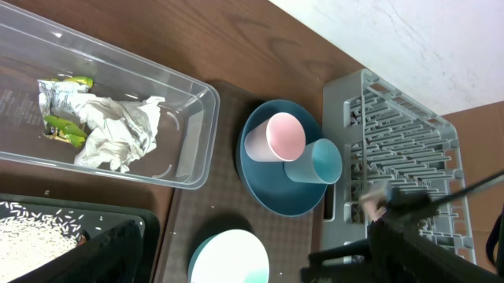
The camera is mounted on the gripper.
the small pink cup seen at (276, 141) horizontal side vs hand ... right
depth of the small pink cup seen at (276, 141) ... 38.3 centimeters
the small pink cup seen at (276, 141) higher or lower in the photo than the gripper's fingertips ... higher
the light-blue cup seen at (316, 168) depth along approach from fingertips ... 30.4 centimeters
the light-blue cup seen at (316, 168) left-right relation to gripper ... right
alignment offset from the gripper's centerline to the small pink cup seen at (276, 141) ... 3.3 centimeters right and 9.5 centimeters down
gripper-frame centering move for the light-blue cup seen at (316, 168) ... 10.7 centimeters right and 16.2 centimeters down
